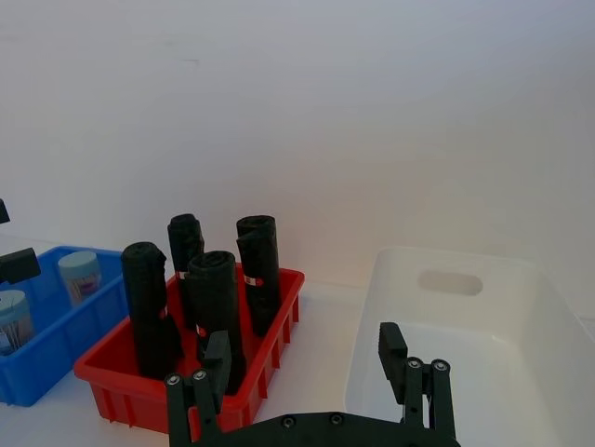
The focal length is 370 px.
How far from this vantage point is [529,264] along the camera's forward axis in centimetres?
42.7

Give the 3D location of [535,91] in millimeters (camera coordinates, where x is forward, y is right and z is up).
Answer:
(436, 289, 159)

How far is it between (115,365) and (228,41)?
441mm

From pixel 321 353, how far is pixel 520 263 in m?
0.265

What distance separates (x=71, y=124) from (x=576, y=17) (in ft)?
2.463

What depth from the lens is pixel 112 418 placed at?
36.9 cm

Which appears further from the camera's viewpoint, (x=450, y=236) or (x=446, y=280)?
(x=450, y=236)

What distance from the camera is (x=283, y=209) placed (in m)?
0.593

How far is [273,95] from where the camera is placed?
1.731 ft

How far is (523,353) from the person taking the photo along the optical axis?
428 mm

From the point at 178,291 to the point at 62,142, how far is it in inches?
15.65

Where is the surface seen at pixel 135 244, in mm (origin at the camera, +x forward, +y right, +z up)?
(383, -169, -21)

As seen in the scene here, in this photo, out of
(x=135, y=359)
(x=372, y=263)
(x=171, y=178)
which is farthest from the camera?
(x=171, y=178)

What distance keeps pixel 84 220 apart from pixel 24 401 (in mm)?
416

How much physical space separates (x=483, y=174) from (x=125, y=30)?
1.849 ft

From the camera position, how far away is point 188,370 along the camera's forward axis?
43.9 centimetres

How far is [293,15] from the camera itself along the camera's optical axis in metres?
0.480

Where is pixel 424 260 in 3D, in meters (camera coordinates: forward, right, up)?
(0.476, 0.167, -0.047)

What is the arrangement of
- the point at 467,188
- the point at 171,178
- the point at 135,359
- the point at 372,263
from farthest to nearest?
the point at 171,178
the point at 372,263
the point at 467,188
the point at 135,359

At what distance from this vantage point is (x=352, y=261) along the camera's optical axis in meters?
0.595

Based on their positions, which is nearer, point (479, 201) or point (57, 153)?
point (479, 201)

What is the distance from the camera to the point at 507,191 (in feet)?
1.601

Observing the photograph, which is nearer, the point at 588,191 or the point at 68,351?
the point at 68,351
